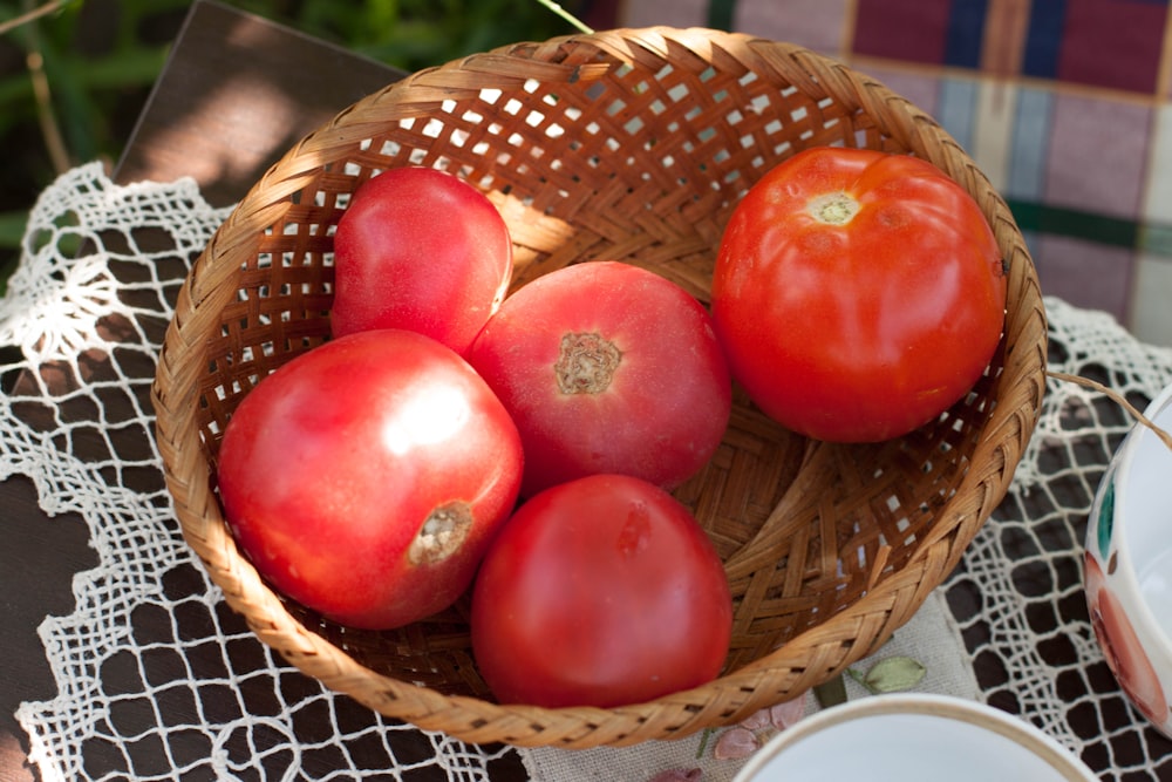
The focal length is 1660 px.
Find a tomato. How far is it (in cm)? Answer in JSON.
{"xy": [369, 477], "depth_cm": 47.1}
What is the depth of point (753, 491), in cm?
56.4
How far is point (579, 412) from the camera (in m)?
0.515
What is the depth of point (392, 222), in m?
0.523
